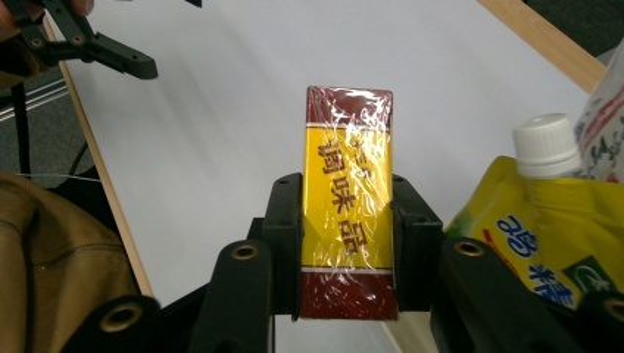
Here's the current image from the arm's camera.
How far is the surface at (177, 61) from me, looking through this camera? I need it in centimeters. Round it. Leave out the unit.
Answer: 40
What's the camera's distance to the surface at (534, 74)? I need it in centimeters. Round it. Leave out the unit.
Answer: 38
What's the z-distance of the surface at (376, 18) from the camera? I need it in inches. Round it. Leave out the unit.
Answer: 16
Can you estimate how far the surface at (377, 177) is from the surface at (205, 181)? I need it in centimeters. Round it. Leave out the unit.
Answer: 28
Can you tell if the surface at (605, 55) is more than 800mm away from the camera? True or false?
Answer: true
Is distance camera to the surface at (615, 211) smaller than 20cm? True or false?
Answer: true
